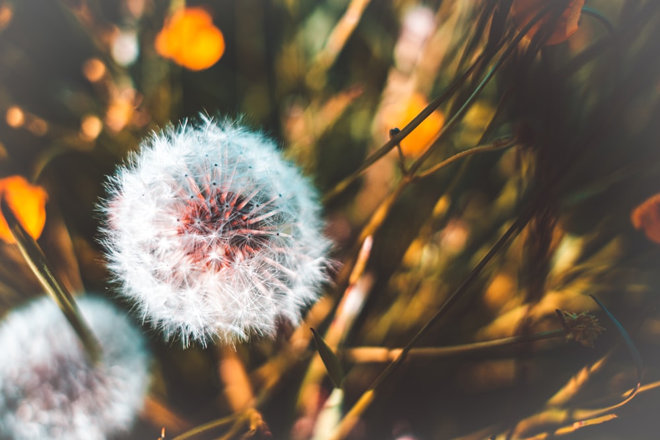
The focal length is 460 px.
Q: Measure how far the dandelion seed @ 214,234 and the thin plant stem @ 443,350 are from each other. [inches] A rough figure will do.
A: ~2 in
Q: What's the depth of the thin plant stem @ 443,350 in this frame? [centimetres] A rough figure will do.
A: That's 9 cm.
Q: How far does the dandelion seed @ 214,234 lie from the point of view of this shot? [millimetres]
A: Estimated at 83 mm.
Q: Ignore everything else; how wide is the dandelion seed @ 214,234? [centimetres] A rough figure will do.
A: I'd estimate 4 cm.
